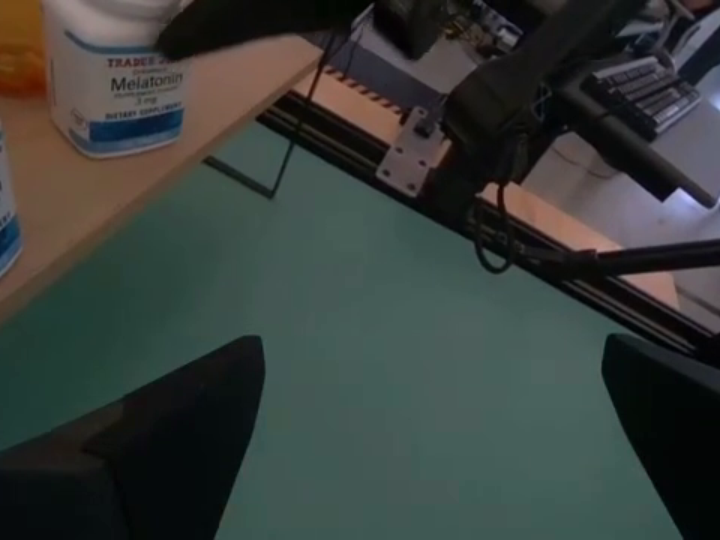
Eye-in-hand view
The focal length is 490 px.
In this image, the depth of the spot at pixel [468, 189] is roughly 19.7 inches.
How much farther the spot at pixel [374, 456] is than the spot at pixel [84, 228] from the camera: 5.4 inches.
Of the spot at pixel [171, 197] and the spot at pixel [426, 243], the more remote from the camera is the spot at pixel [426, 243].
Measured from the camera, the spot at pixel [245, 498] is 11.5 inches away.
